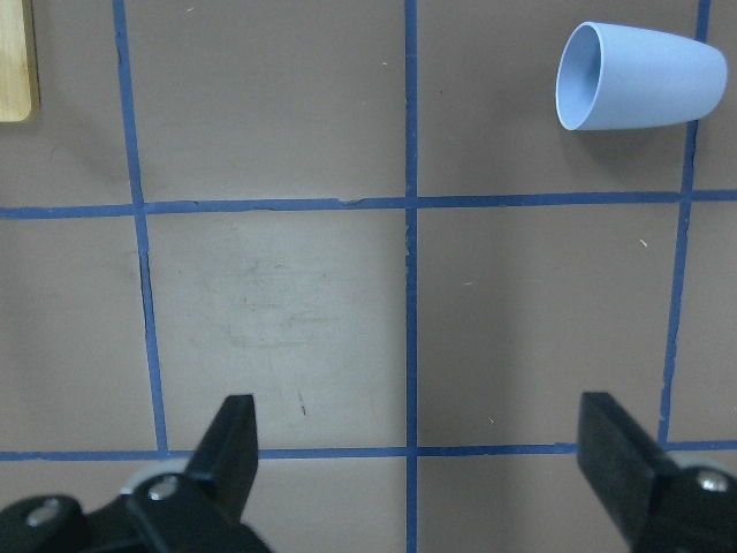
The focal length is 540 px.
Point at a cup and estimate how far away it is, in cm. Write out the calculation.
Pixel: (625, 77)
Endpoints: (641, 29), (641, 127)
Span in pixels = 127 - 29 = 98 px
Actual span: about 7.0 cm
Distance = focal length * actual span / span in pixels = 540 * 7.0 / 98 = 38.6 cm
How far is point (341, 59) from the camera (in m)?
0.45
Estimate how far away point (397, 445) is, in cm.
51.2
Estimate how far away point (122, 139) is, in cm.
45.7
